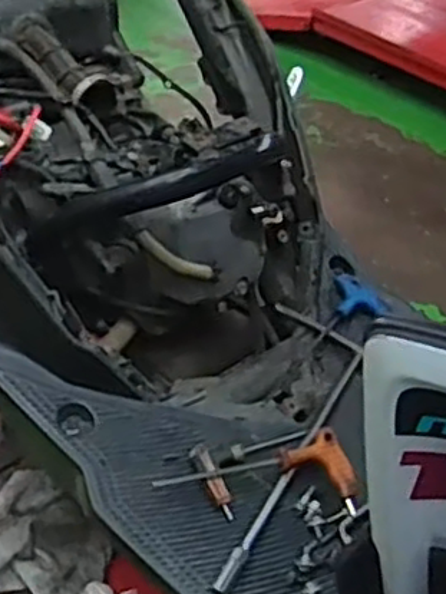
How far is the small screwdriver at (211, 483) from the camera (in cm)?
72.1
